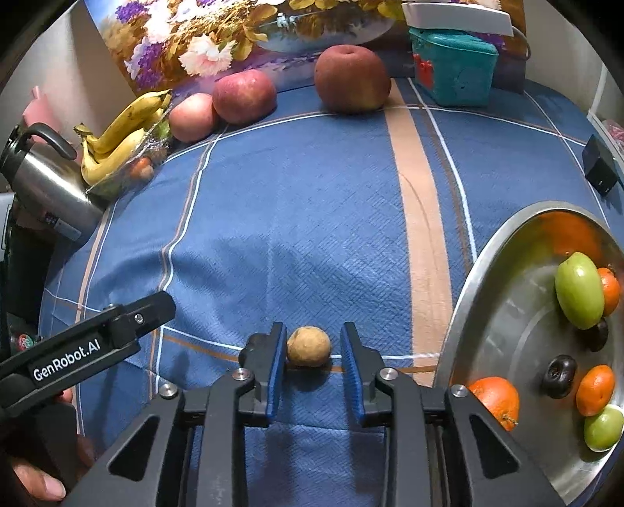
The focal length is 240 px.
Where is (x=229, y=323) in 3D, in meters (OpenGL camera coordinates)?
(-0.057, -0.039, -0.158)

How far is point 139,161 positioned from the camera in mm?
245

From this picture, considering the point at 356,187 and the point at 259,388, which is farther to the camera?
the point at 356,187

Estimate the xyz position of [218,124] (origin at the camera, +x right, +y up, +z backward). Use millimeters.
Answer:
(-123, 191, -259)

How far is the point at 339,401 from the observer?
0.404ft

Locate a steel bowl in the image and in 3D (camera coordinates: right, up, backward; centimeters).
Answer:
[503, 323], at (12.0, -3.5, -11.1)

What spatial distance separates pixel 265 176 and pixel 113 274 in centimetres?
21.9

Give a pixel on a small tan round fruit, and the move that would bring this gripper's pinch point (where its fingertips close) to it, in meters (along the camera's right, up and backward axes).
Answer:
(308,346), offset (-0.002, -0.005, 0.009)

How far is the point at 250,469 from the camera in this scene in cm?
11.7

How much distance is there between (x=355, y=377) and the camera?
0.081m

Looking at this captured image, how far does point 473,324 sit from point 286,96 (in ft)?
1.035

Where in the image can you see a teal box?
[454, 70]

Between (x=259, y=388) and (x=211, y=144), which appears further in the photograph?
(x=211, y=144)

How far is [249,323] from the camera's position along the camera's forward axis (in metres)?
0.155

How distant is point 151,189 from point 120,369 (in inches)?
8.95

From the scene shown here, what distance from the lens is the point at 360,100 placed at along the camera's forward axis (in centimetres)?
17.9

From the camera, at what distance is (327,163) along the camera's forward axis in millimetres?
182

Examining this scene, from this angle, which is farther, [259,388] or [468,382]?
[468,382]

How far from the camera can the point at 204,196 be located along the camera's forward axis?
0.214 meters

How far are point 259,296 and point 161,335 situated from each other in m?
0.103
